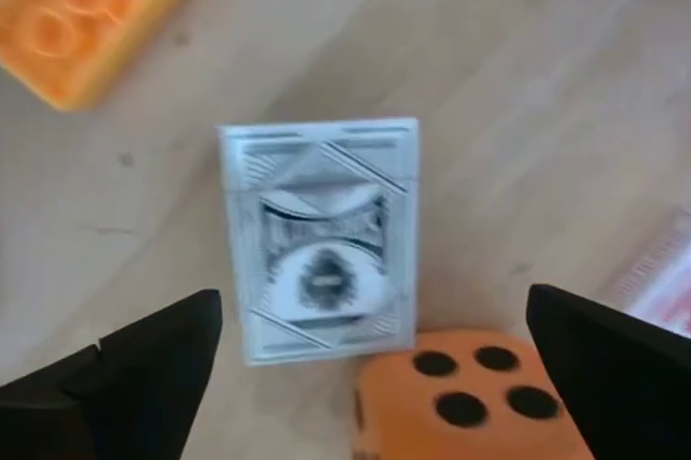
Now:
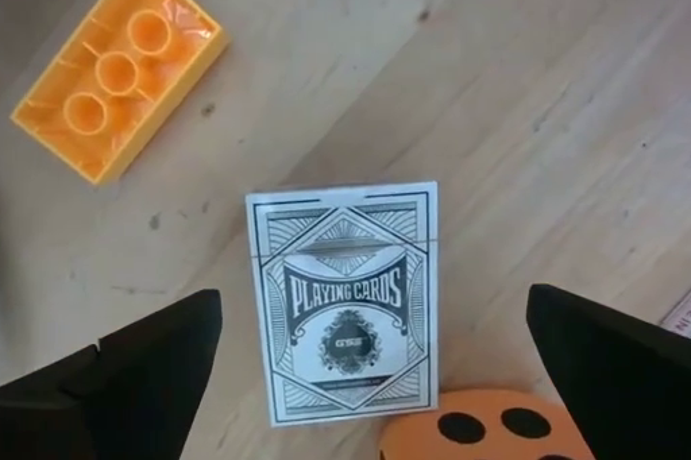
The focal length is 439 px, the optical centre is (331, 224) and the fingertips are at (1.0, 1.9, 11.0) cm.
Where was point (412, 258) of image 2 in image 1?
[391, 196]
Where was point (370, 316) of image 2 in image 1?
[349, 254]
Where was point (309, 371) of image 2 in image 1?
[286, 310]
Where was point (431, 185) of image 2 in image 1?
[410, 121]
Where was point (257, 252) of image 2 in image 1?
[233, 188]
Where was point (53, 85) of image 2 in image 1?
[12, 0]
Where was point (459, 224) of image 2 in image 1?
[438, 163]
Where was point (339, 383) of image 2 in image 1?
[316, 322]
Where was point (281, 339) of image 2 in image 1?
[258, 277]
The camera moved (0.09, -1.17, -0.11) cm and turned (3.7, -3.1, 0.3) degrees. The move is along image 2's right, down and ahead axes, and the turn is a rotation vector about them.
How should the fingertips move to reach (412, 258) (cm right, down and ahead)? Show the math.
In image 1: (391, 196)
Lens distortion: small
Corrected for the turn = (391, 196) rotated by (-3.7, 3.1, -0.3) degrees = (415, 224)
Disparity in y = 224 - 258 = -34 px
Pixels from centre = 224 - 224 = 0 px
Depth = (focal length * move down - pixels from centre * move ahead) / disparity = (439 * (-1.17) - 0 * (-0.11)) / (-34) = (-513.63 - 0) / (-34) = -513.63 / (-34) = 15.1 cm
Right of the camera = (x - centre x) * depth / focal length = (412 - 331) * 15.1 / 439 = 2.8 cm
Down from the camera = (y - centre y) * depth / focal length = (258 - 224) * 15.1 / 439 = 1.2 cm
Offset = (right, down, depth) - fingertips = (2.8, 1.2, 15.1) - (1.0, 1.9, 11.0) = (1.8, -0.7, 4.1) cm
Is that point where the fingertips would close? no
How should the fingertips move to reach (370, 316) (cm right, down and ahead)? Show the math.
In image 1: (349, 254)
Lens distortion: small
Corrected for the turn = (349, 254) rotated by (-3.7, 3.1, -0.3) degrees = (373, 283)
Disparity in y = 283 - 316 = -33 px
Pixels from centre = 283 - 224 = 59 px
Depth = (focal length * move down - pixels from centre * move ahead) / disparity = (439 * (-1.17) - 59 * (-0.11)) / (-33) = (-513.63 - (-6.49)) / (-33) = -507.14 / (-33) = 15.4 cm
Right of the camera = (x - centre x) * depth / focal length = (370 - 331) * 15.4 / 439 = 1.4 cm
Down from the camera = (y - centre y) * depth / focal length = (316 - 224) * 15.4 / 439 = 3.2 cm
Offset = (right, down, depth) - fingertips = (1.4, 3.2, 15.4) - (1.0, 1.9, 11.0) = (0.4, 1.3, 4.4) cm
Is that point where the fingertips would close? no
